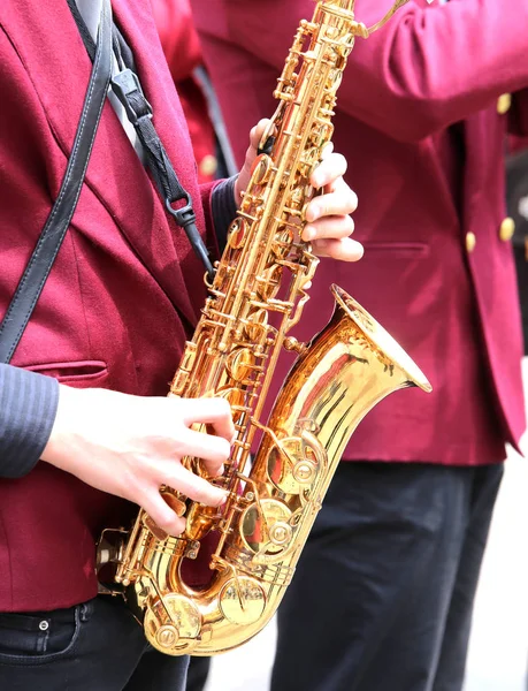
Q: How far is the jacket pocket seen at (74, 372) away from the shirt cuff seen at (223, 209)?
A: 0.33 metres
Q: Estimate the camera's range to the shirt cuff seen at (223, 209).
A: 1.57 metres
